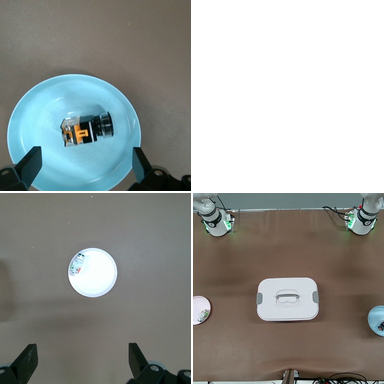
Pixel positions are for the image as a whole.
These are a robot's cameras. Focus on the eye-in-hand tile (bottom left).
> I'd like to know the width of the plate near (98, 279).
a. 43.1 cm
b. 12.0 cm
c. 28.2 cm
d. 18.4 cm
d
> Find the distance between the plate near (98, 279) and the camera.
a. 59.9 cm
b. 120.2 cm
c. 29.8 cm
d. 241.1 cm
a
